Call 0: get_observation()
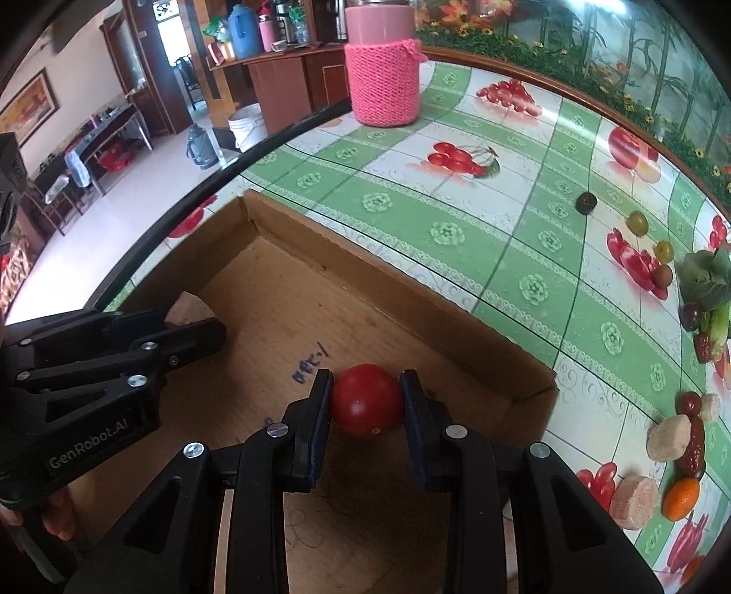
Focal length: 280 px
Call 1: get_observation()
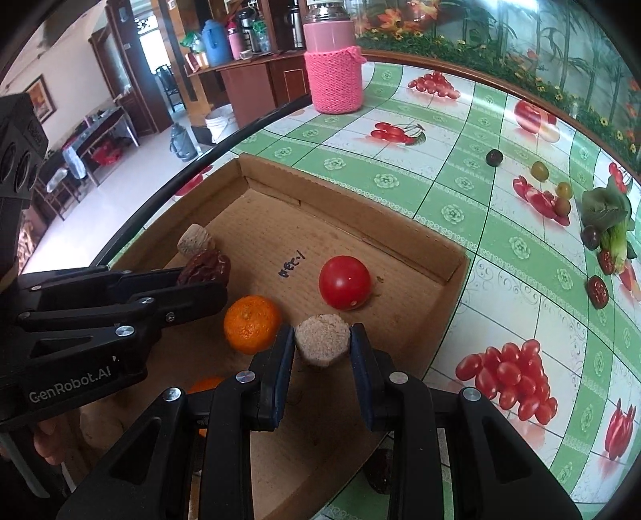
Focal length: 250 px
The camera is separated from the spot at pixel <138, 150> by 234cm.
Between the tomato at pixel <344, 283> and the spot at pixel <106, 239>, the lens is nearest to the tomato at pixel <344, 283>.
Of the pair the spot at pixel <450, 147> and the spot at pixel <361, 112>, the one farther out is the spot at pixel <361, 112>.
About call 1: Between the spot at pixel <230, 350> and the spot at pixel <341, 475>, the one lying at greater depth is the spot at pixel <230, 350>.
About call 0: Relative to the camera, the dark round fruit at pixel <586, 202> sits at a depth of 18cm.
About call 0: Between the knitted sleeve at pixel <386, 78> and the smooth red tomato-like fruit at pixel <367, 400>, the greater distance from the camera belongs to the knitted sleeve.
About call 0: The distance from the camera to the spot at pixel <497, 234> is 17cm.
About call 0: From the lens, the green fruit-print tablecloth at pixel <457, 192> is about 20cm away.
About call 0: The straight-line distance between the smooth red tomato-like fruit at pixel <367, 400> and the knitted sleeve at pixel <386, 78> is 28cm.
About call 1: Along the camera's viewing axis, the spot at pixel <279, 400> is 7cm out.
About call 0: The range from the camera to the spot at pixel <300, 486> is 6cm.
